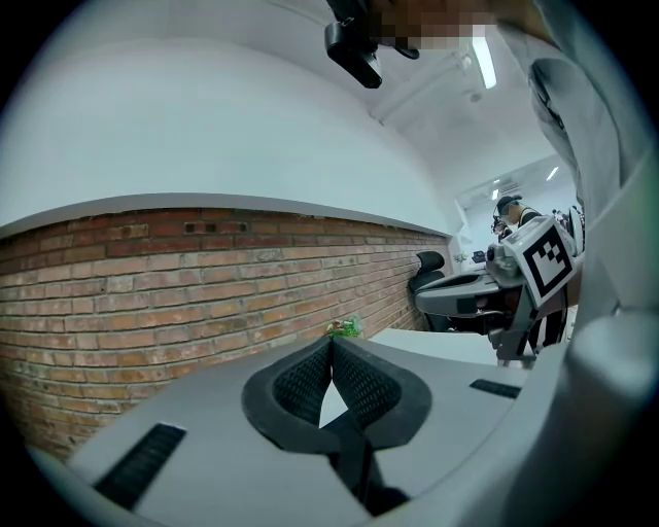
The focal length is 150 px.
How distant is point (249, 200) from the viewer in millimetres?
470

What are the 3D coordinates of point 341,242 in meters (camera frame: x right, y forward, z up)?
(0.056, 0.902, 0.114)

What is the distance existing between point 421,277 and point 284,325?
1191mm

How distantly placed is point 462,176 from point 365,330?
10.614 feet

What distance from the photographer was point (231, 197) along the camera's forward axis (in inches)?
16.77

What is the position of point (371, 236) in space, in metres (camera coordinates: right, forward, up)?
(0.287, 1.106, 0.188)

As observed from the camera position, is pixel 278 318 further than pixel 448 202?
No

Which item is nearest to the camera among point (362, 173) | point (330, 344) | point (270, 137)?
point (330, 344)

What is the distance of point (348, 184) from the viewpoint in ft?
2.578

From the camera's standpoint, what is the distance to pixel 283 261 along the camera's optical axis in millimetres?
655

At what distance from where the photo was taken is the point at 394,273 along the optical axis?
117.3 cm

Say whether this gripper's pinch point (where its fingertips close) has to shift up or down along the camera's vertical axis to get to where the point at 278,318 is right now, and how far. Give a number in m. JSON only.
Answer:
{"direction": "down", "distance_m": 0.171}

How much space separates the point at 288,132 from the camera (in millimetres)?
632

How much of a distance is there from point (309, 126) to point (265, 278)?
89.6cm

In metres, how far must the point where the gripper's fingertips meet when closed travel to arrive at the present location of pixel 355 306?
0.758

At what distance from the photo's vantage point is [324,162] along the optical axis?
0.725 metres

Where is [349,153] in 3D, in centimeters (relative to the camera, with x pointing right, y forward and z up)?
(11.6, 89.7, 71.0)

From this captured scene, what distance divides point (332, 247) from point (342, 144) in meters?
0.702

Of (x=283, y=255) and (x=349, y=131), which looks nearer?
(x=283, y=255)

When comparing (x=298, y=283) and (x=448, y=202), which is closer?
(x=298, y=283)

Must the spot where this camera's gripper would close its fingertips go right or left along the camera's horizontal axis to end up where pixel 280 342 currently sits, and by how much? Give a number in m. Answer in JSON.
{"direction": "left", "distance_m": 0.207}

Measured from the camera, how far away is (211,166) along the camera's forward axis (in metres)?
0.387

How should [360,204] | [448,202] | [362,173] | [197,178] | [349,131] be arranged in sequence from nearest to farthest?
[197,178] → [360,204] → [362,173] → [349,131] → [448,202]

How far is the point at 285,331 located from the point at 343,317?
0.307 m

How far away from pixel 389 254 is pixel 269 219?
927 mm

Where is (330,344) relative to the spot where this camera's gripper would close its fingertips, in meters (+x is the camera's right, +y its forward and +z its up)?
(-0.009, -0.007, -0.005)

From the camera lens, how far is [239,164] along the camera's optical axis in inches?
17.64
